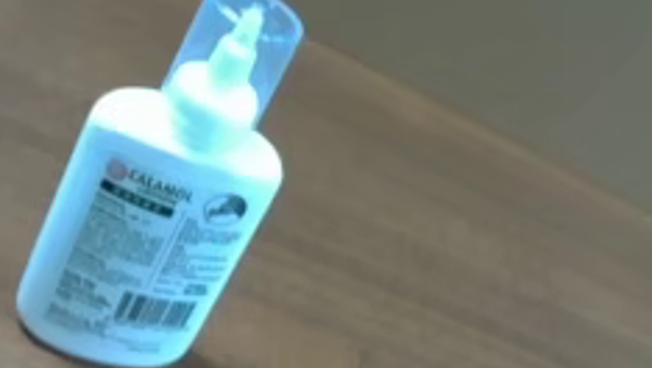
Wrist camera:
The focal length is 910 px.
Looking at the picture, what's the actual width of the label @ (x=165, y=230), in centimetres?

My estimate is 4.9 centimetres.

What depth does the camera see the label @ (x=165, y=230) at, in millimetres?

281 millimetres.

